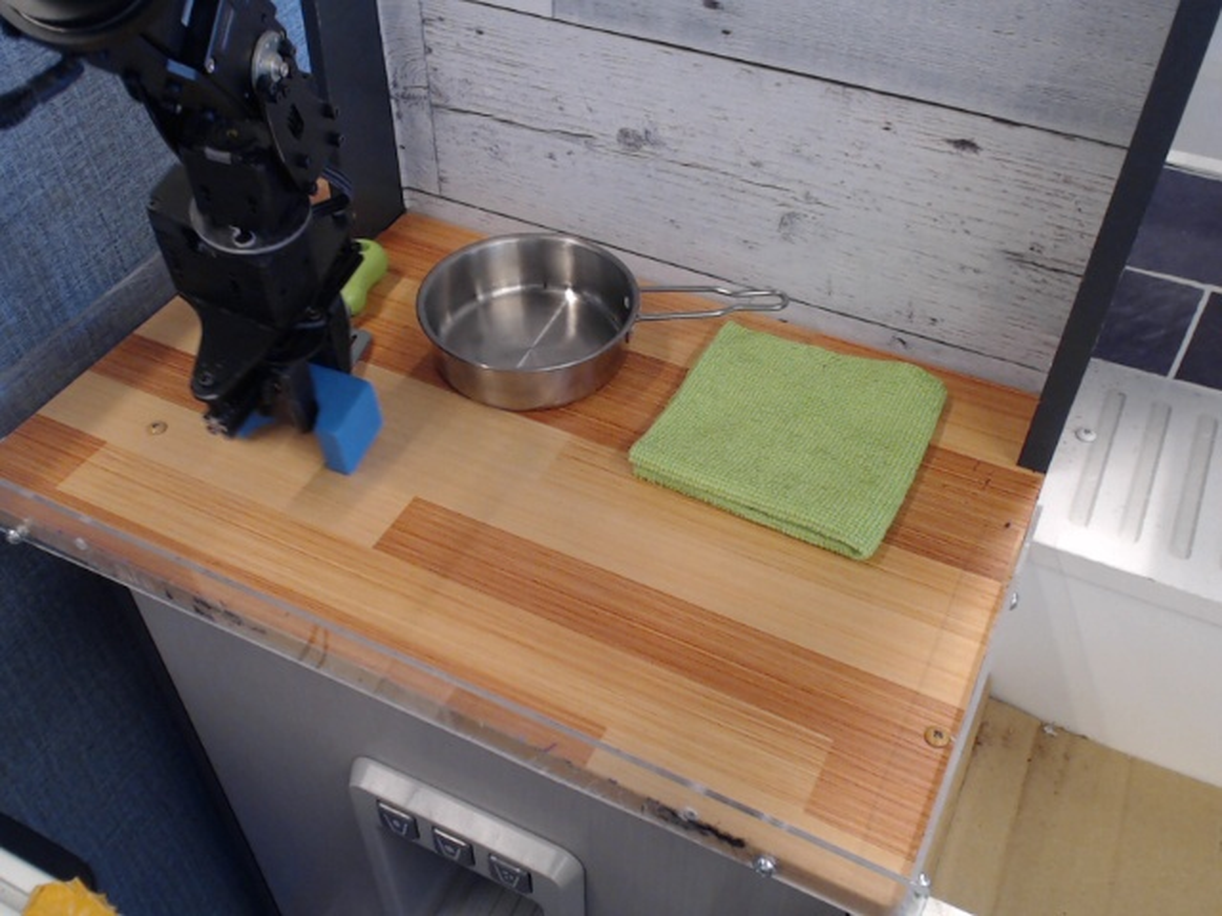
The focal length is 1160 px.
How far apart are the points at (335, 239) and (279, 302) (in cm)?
4.7
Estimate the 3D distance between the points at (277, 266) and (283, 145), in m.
0.058
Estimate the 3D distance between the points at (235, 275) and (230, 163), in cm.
5.2
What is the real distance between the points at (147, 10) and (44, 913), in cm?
21.2
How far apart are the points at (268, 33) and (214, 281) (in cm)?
10.7
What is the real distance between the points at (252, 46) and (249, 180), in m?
0.051
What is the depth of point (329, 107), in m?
0.393
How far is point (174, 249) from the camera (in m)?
0.411
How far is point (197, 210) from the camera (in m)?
0.395
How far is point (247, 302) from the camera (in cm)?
42.1
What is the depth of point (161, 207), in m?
0.398
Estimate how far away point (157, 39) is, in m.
0.297
